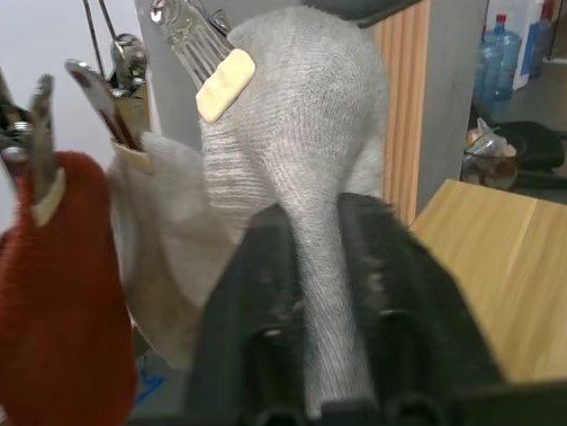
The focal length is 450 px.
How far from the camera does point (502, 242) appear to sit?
17.55 inches

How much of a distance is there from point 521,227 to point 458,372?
0.464 metres

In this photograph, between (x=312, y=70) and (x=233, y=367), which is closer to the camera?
(x=233, y=367)

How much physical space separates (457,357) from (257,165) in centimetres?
6.4

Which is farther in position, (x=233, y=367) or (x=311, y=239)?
(x=311, y=239)

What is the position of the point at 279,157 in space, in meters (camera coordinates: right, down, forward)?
(-0.001, -0.013, 0.103)

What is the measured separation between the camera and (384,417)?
5.1 centimetres

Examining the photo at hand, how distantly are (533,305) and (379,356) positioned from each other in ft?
1.197

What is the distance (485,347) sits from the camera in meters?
0.064

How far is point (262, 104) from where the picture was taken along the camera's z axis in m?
0.109

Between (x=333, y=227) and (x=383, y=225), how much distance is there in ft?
0.036

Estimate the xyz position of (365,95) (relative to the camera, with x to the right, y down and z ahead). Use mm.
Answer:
(22, -31, 117)

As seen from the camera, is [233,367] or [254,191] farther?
[254,191]

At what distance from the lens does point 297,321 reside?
0.231 feet

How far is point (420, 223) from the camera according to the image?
0.479 meters

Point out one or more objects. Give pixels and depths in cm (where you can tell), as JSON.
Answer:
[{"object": "light grey sock", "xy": [307, 147], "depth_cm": 10.2}, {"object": "rust red sock", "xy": [59, 291]}, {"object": "end clip", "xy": [195, 34], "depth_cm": 13.7}]

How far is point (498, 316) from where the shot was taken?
362 mm

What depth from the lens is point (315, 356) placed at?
0.279 ft
